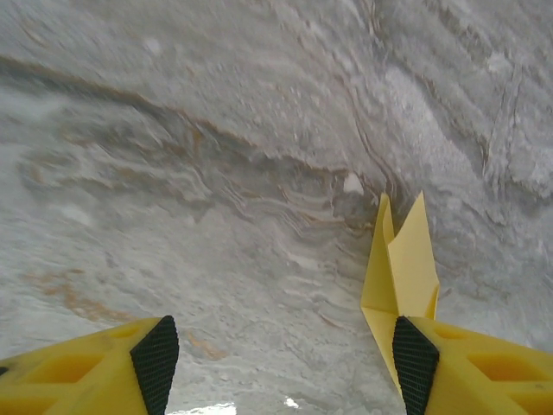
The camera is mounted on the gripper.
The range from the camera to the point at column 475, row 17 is 15.7 inches.
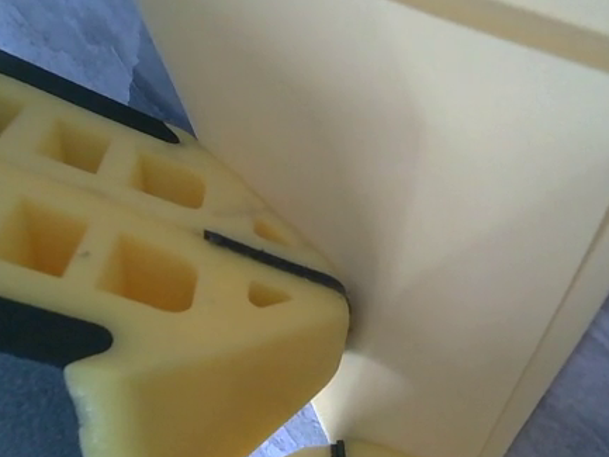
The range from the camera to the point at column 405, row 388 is 3.0 inches.
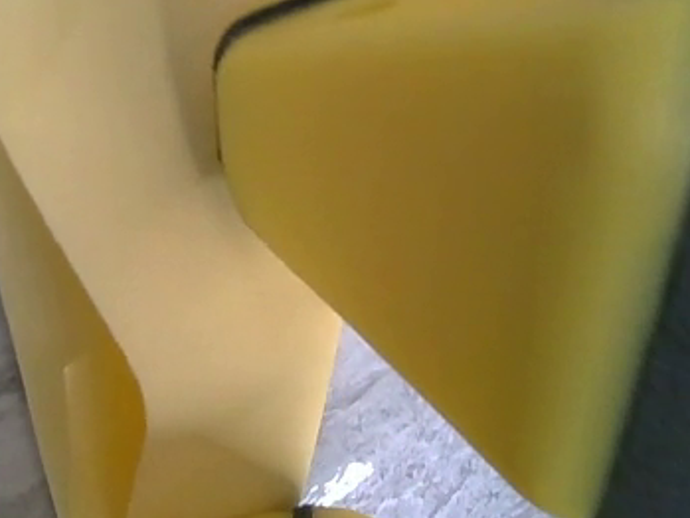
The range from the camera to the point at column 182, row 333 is 3.0 inches.
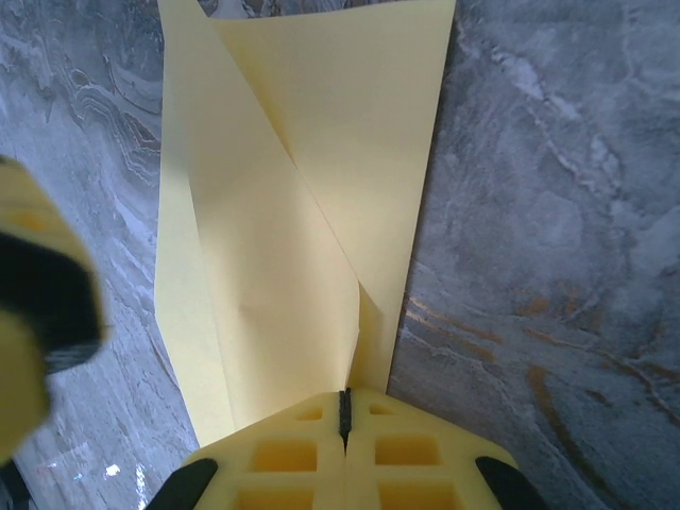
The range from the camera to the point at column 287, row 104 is 3.8 inches.
